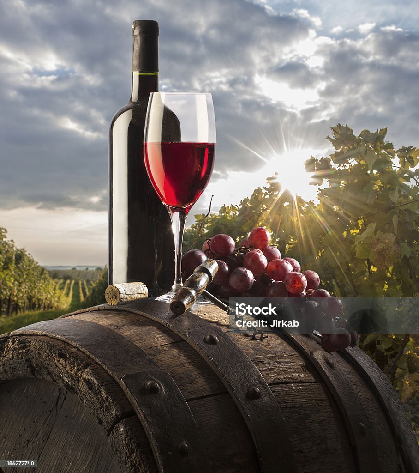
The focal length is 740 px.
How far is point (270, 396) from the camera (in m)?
0.640
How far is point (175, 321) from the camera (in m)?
0.675
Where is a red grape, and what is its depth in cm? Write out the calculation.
Pixel: (308, 316)
Endpoints: (305, 332), (312, 300)
Apparent span = sqrt((312 - 305)**2 + (332 - 300)**2) = 33 px
True span ~ 3.3 cm
Distance from the camera = focal length * true span / apparent span = 740 * 3.3 / 33 = 74.0 cm
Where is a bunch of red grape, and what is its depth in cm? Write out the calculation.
Pixel: (274, 283)
Endpoints: (204, 243), (357, 334)
Apparent span = sqrt((357 - 204)**2 + (334 - 243)**2) = 178 px
True span ~ 18.7 cm
Distance from the camera = focal length * true span / apparent span = 740 * 18.7 / 178 = 77.7 cm
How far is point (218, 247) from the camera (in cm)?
79.2
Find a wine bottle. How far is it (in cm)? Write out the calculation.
Pixel: (134, 182)
Endpoints: (137, 20), (152, 296)
Apparent span = sqrt((152 - 137)**2 + (296 - 20)**2) = 276 px
True span ~ 28.7 cm
Distance from the camera = focal length * true span / apparent span = 740 * 28.7 / 276 = 76.9 cm
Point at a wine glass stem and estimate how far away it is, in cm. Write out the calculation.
Pixel: (178, 241)
Endpoints: (175, 292), (179, 209)
Apparent span = sqrt((179 - 175)**2 + (292 - 209)**2) = 83 px
True span ~ 8.2 cm
Distance from the camera = focal length * true span / apparent span = 740 * 8.2 / 83 = 73.1 cm
